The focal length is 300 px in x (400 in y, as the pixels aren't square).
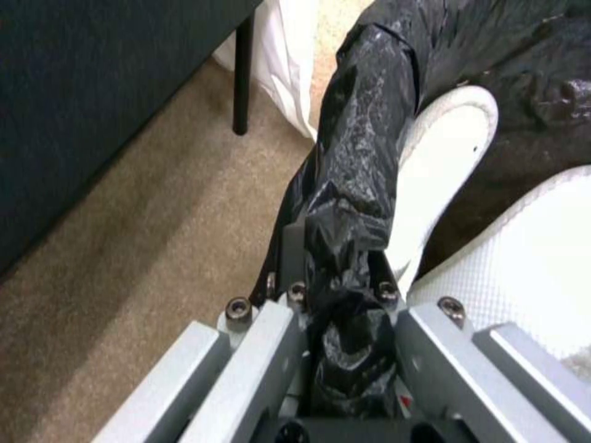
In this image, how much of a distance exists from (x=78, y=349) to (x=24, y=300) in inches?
3.11

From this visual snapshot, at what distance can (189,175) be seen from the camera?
46.2 centimetres

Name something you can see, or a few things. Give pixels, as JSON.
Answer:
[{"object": "glossy black plastic bag", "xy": [362, 161]}]

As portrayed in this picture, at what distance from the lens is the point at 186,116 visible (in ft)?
1.646

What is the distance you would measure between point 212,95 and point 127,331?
12.67 inches

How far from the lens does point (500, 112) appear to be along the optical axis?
174mm

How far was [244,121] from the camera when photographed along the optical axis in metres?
0.498

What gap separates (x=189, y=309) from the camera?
1.268 feet

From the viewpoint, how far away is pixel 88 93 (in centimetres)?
19.2

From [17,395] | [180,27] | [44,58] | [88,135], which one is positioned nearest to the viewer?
[44,58]

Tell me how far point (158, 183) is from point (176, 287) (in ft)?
0.418

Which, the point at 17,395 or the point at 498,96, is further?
the point at 17,395

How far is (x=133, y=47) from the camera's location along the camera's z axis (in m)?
0.211

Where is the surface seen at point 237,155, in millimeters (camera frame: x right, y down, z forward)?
(-94, -79, 496)

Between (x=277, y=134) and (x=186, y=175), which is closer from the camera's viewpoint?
(x=186, y=175)

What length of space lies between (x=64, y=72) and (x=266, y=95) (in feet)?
1.349

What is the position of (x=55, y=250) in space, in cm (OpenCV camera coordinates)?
(-30.0, 2.9, 37.5)

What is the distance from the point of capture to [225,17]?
303 mm
